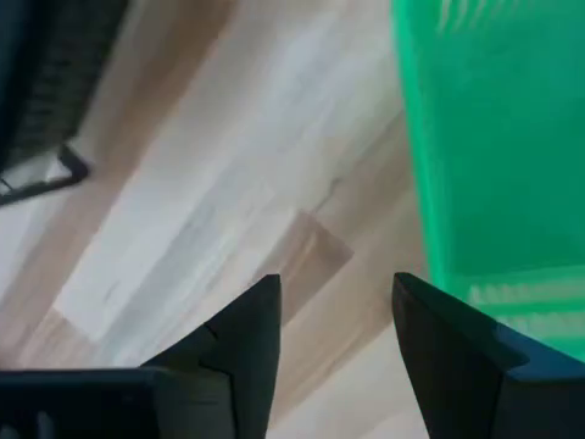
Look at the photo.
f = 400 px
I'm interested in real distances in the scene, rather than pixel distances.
A straight line from point [265, 259] to point [243, 56] would be eleven centimetres long.
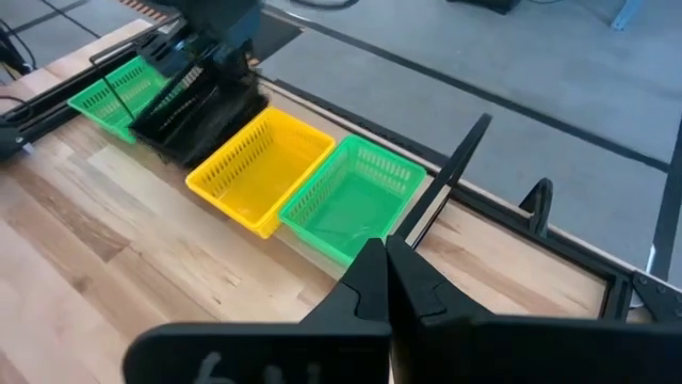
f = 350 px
A straight line from point [461, 33] to point [549, 144] would be one hundred three centimetres long.
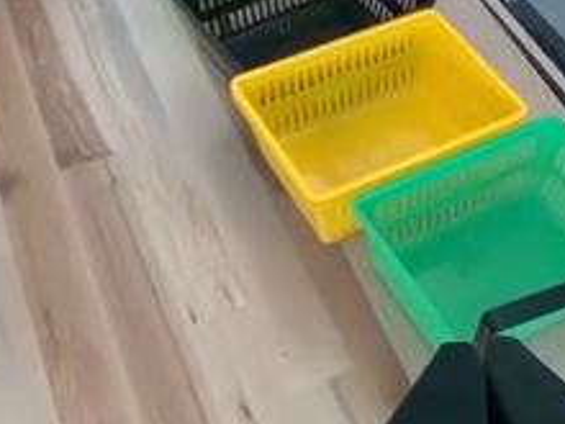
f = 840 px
A straight line from point [170, 229] to point [394, 206] would be eighteen centimetres long.
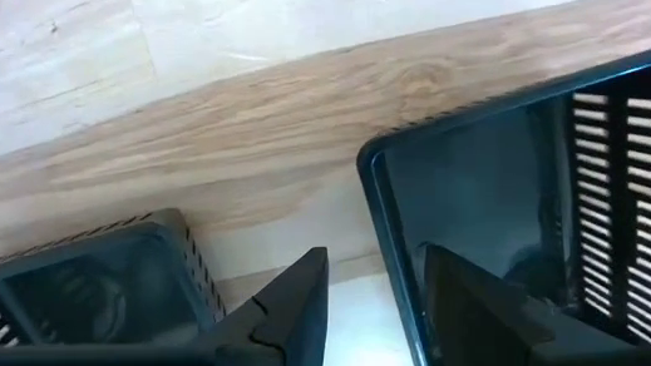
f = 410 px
A straight line from point [572, 300] to point [90, 69] would be twenty-five centimetres long.
